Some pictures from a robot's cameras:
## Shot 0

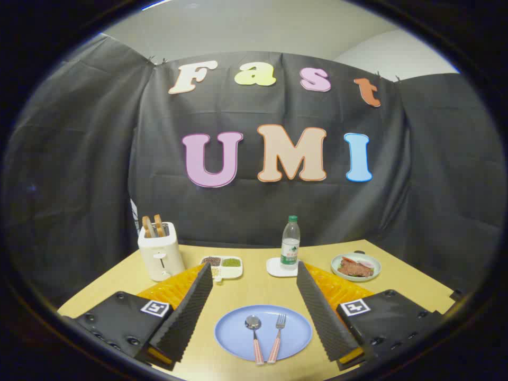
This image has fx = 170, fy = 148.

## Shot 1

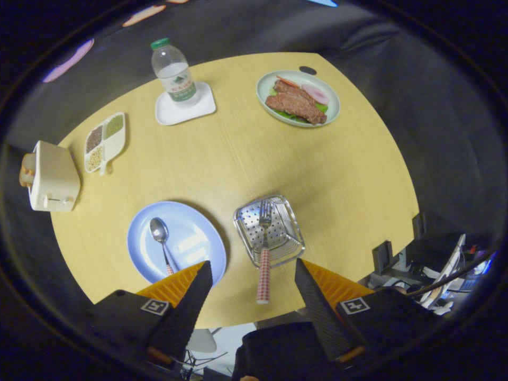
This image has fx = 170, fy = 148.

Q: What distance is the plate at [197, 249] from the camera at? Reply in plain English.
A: That's 0.297 m.
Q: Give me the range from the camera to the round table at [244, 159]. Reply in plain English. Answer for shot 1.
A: 0.342 m.
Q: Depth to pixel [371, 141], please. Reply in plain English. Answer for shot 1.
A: Estimated at 0.366 m.
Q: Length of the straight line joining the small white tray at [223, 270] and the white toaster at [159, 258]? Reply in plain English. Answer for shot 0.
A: Straight line: 0.225 m.
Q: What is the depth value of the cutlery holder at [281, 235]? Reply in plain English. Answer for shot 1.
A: Estimated at 0.305 m.
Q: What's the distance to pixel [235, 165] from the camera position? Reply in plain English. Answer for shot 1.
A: It's roughly 0.339 m from the lens.
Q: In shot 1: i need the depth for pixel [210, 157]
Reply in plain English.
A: I'd estimate 0.339 m.
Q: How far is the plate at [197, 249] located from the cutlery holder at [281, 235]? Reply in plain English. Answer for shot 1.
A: ~0.162 m
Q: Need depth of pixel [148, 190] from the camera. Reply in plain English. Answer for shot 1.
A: Pixel [148, 190] sits about 0.319 m away.
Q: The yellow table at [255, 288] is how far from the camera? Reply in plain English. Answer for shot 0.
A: Its depth is about 0.449 m.
